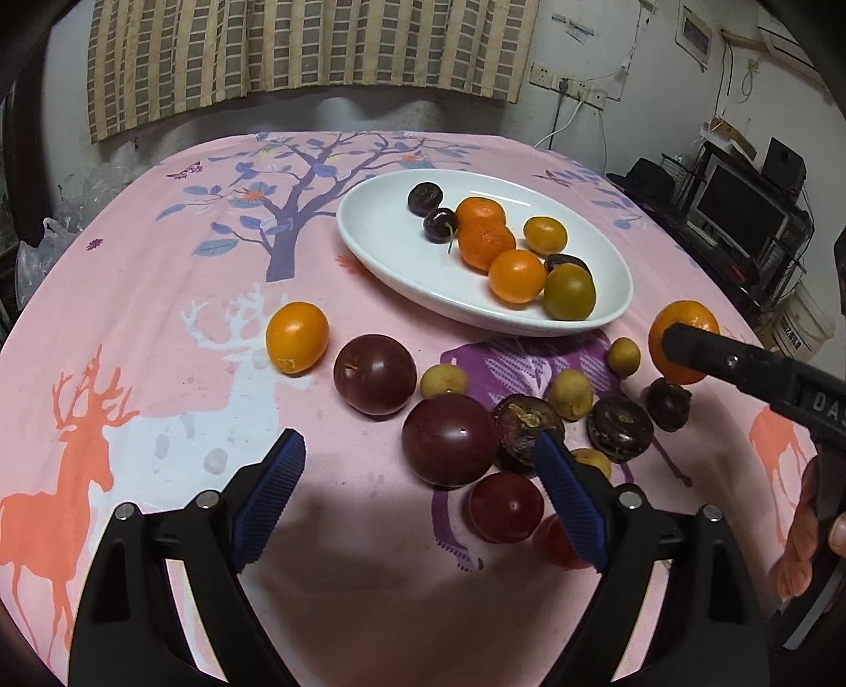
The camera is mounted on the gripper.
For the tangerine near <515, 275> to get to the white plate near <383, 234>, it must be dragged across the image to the left.
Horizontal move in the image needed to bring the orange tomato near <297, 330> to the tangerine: right.
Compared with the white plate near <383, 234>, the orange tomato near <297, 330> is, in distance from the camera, closer.
